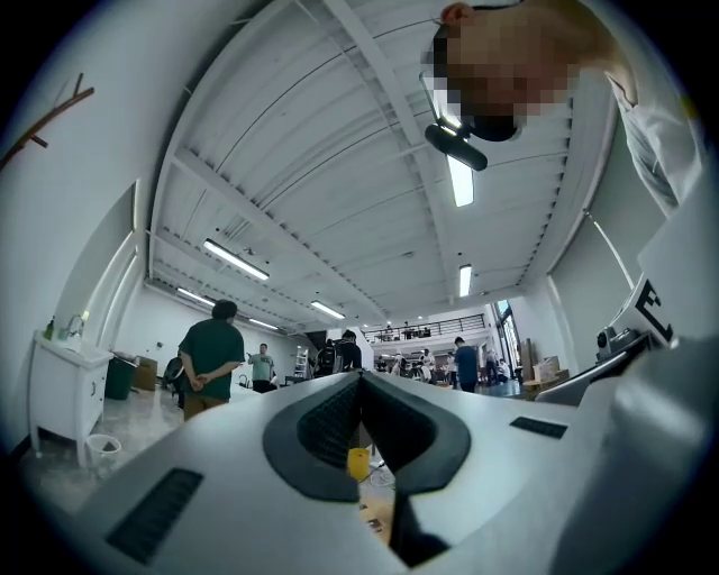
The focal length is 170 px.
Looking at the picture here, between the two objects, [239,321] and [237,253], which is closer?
[237,253]

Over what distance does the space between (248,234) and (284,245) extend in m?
0.708

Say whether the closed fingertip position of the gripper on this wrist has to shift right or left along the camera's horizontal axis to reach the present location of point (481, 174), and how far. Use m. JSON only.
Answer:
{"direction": "right", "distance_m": 1.332}

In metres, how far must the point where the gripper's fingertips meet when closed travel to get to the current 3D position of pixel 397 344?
5.630

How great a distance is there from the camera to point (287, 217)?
2.060 metres

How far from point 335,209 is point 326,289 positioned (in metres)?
2.160

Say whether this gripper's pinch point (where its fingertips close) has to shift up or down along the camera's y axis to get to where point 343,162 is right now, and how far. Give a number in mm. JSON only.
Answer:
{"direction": "up", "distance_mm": 1310}

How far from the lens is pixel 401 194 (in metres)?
1.762

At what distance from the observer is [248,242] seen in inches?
96.06

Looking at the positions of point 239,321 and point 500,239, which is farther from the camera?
point 239,321

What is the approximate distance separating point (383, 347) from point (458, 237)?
4.146 metres

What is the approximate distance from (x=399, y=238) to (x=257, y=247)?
7.555 ft

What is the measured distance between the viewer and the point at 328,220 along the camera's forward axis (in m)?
2.131

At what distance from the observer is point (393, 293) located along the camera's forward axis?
404.2cm

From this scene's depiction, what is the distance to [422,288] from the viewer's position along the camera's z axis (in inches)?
148.06

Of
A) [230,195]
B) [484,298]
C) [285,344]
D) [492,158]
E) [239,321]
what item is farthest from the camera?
[285,344]

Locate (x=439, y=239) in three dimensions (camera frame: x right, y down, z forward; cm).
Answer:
(112.1, -68.0, 217.7)

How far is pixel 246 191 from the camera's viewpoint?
165.9 cm

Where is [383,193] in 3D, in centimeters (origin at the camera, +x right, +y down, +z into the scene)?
(27.8, -107.9, 176.5)

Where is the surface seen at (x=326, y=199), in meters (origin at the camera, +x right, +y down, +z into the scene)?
(-0.386, -1.054, 1.841)

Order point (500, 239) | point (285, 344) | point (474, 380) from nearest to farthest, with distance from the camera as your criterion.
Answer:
point (500, 239), point (474, 380), point (285, 344)

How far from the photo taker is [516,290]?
3.500 m

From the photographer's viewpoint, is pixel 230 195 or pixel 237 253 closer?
pixel 230 195

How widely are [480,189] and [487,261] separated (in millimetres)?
1699

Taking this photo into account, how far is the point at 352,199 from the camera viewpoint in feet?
6.041

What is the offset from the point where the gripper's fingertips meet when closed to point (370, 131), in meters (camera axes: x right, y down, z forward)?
(0.090, -1.450, 1.076)

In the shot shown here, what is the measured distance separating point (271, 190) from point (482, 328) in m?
6.956
